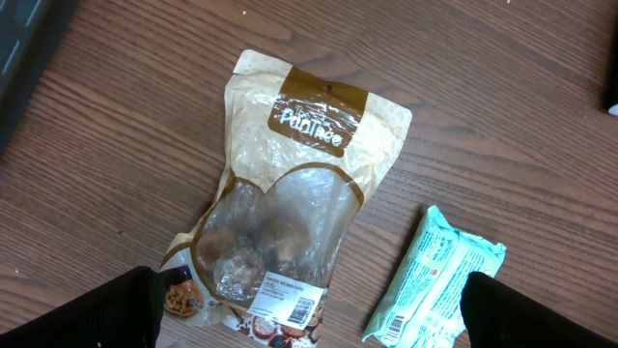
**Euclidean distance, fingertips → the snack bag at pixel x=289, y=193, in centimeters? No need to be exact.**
15

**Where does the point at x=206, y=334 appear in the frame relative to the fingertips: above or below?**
below

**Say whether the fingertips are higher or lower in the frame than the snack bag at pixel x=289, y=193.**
lower

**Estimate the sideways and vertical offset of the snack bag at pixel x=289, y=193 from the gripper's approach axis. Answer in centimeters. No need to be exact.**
left 2; down 5

